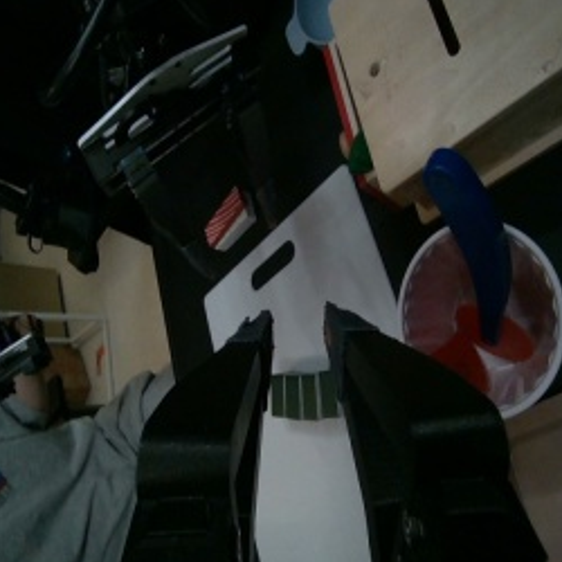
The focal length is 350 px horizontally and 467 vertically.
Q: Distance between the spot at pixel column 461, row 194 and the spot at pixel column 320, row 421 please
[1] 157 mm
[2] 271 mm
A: 2
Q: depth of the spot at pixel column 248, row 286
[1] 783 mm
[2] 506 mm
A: 2
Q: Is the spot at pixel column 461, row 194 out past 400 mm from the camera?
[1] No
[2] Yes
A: 1
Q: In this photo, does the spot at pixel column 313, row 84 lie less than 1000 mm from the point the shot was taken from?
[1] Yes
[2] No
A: 1
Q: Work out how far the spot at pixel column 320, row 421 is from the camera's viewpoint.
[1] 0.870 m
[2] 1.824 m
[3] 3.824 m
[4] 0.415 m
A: 4
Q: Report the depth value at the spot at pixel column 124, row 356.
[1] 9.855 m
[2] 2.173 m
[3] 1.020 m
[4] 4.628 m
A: 2
